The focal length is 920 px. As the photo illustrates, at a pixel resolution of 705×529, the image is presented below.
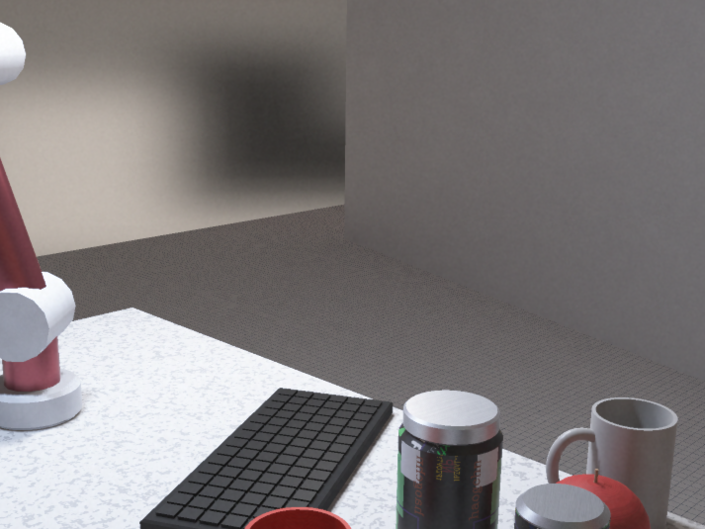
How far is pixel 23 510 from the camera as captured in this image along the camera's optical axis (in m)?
0.77

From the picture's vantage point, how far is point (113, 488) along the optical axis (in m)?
0.81

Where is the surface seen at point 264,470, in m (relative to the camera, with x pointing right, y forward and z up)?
(-0.078, 0.812, -0.181)

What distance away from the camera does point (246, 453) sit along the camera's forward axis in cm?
84.3

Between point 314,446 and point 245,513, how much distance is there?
5.32 inches

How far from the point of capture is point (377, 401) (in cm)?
96.5

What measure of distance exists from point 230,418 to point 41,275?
0.24m

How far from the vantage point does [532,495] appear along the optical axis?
0.53 metres

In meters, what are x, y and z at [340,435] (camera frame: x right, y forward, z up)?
(-0.011, 0.883, -0.164)

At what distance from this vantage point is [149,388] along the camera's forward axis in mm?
1039

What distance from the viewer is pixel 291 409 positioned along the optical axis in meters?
0.94

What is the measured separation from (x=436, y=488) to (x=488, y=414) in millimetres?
64

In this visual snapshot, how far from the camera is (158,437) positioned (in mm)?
913

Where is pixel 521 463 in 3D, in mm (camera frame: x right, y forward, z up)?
(160, 868, -188)

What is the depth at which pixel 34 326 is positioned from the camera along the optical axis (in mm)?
902

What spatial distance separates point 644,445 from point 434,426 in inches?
7.35
